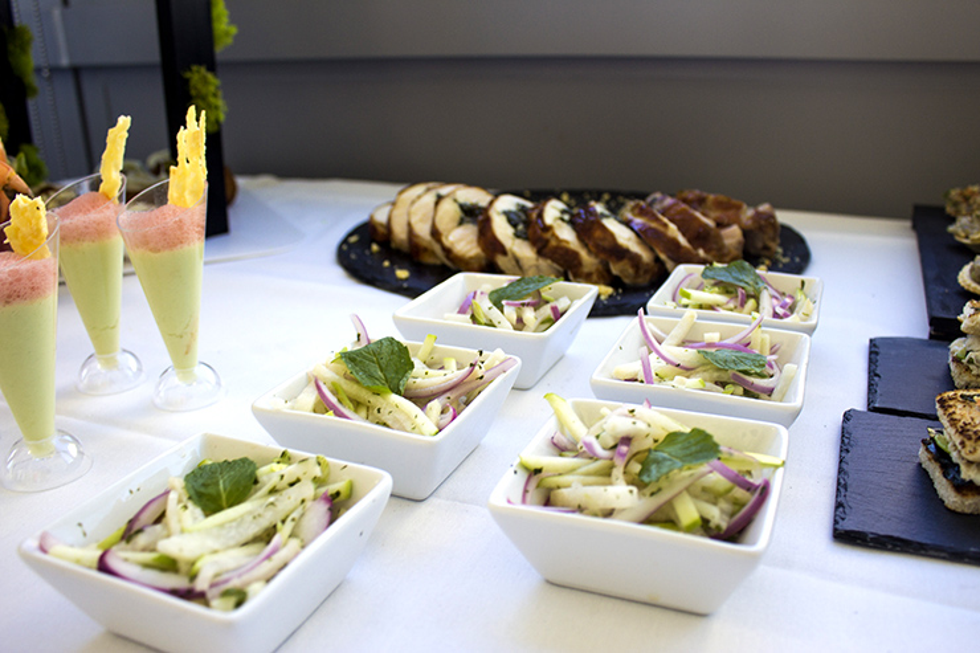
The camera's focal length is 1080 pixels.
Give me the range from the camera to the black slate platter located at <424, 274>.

~79.1 centimetres

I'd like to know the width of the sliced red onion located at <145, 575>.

~0.7 centimetres

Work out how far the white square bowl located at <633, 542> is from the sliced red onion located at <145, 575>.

~17.8 centimetres

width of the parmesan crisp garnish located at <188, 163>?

~1.7 centimetres

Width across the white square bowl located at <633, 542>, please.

~10.0 centimetres

